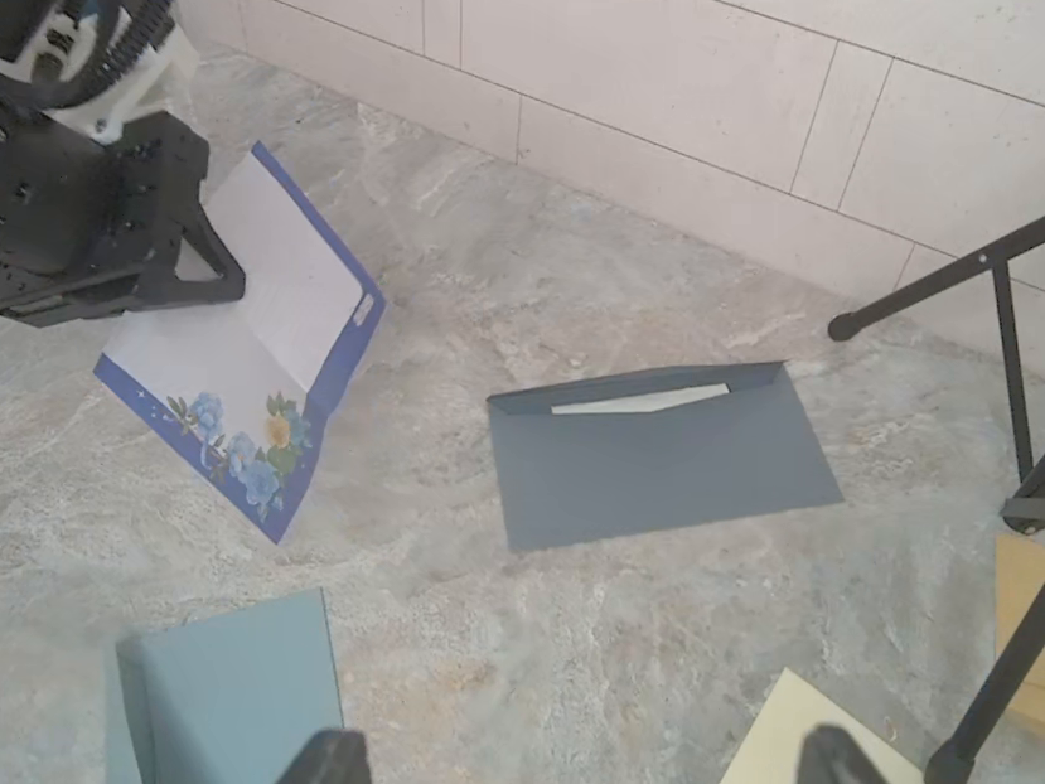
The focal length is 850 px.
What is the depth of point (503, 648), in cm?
47.3
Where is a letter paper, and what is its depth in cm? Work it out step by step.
Location: (254, 356)
Edges: (180, 456), (342, 239)
Apparent size = √((342 − 180)² + (456 − 239)²) = 271 px
Real size ≈ 12.6 cm
Depth = focal length × real size ÷ apparent size = 850 × 12.6 ÷ 271 = 39.5 cm
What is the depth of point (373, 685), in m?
0.455
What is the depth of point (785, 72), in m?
0.604
